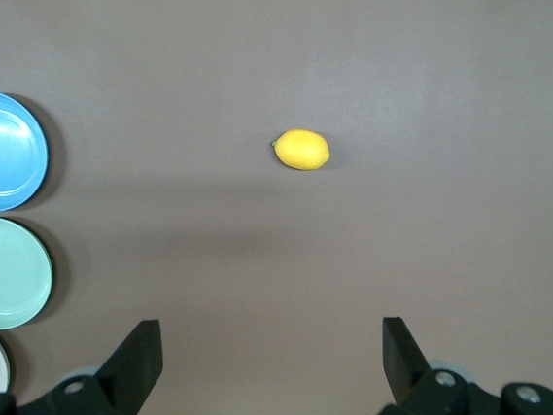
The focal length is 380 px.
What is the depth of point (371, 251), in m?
0.64
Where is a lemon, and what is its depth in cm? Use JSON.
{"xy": [301, 150], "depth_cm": 57.4}
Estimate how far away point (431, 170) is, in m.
0.62
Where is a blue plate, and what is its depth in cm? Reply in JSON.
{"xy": [9, 150], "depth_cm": 61.9}
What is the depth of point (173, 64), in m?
0.61
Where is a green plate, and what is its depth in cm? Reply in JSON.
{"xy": [15, 272], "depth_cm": 65.1}
